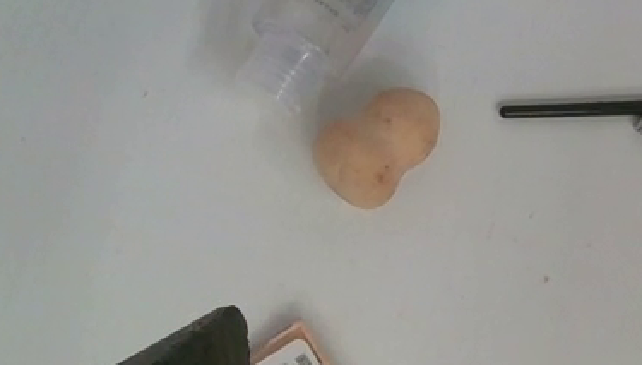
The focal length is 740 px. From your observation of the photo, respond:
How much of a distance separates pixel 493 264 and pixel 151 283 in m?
0.14

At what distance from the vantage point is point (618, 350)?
307 mm

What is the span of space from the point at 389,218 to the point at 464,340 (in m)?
0.06

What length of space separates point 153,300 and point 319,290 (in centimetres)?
6.4

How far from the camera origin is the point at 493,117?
32.3cm

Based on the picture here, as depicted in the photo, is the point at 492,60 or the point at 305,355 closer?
the point at 305,355

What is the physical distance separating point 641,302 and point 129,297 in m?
0.22

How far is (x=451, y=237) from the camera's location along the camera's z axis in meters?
0.31

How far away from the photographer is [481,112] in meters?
0.32

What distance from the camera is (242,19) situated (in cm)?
32.5

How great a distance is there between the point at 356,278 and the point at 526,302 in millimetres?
75

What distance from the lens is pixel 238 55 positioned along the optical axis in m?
0.32

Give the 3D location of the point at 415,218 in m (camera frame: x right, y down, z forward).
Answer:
(0.041, 0.015, 0.314)

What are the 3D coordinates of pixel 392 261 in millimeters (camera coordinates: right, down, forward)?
(31, 33, 311)

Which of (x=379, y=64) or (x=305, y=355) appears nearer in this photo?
(x=305, y=355)

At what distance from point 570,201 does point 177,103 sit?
17.3 centimetres

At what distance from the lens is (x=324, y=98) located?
0.32 meters

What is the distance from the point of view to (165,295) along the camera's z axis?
30.6 centimetres

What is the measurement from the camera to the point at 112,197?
31.1 cm

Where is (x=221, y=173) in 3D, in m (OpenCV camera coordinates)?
(-0.038, -0.003, 0.314)
